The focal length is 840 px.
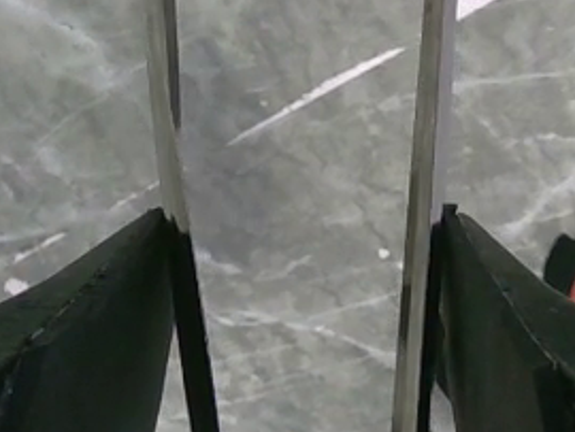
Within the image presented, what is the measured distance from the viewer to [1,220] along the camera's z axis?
0.246 meters

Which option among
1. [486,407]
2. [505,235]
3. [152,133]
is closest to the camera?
[486,407]

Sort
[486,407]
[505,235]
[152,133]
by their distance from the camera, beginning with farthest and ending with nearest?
[505,235], [152,133], [486,407]

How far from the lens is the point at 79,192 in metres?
0.250

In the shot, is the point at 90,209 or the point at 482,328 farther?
the point at 90,209

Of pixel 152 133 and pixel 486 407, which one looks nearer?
pixel 486 407

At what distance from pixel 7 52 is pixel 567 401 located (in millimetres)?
191

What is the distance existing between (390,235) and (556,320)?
20.3cm

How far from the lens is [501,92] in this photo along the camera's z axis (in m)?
0.281

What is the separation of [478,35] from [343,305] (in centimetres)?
10.7

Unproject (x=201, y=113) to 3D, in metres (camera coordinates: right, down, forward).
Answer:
(-0.025, -0.031, 0.250)

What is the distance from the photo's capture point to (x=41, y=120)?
235 mm

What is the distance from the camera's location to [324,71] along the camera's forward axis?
25.6 cm

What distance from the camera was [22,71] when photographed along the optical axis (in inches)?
8.93

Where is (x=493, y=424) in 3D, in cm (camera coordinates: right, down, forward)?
(2.3, 2.3, 9.4)

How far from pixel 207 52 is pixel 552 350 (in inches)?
6.89

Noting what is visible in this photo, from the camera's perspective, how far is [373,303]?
1.013ft

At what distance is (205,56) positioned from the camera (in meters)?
0.241

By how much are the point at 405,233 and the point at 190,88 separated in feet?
0.320

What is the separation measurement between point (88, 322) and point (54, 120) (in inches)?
5.83

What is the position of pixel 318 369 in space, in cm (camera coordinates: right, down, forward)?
(1.2, 5.6, 31.6)

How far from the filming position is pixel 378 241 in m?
0.295

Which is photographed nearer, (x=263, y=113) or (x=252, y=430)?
(x=263, y=113)
